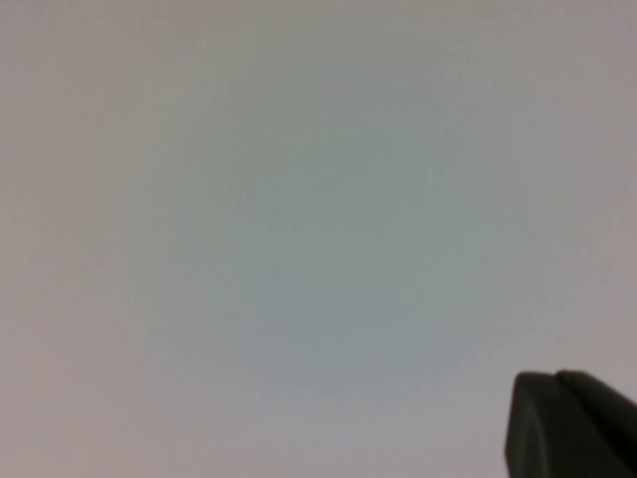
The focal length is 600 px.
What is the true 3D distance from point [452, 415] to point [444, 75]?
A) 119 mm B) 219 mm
B
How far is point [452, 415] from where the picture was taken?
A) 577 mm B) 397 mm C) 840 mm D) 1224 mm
B
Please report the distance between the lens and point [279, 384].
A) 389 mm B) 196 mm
A
